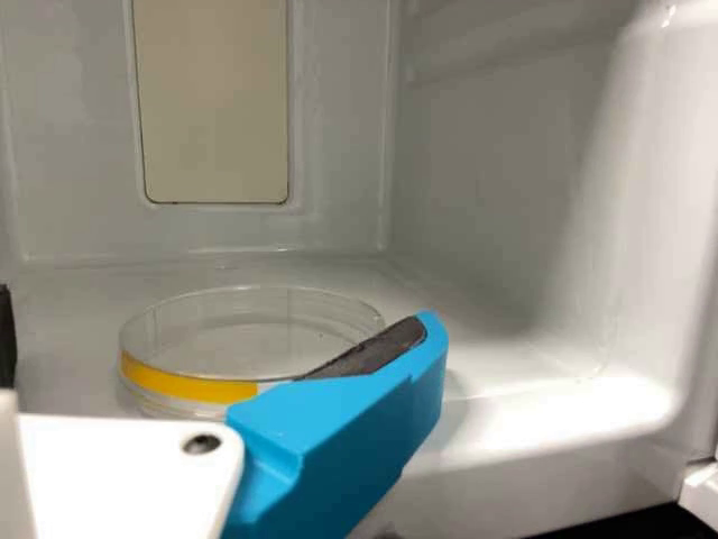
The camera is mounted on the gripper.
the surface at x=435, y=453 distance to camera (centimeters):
13.9
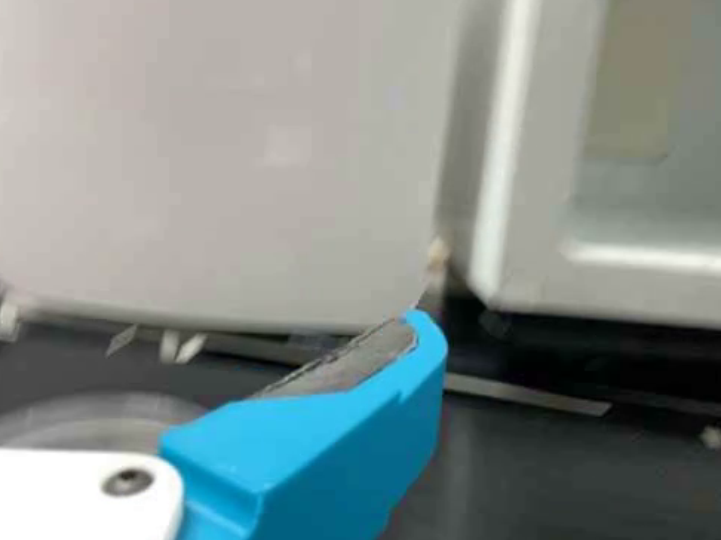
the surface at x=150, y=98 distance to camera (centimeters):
36.7
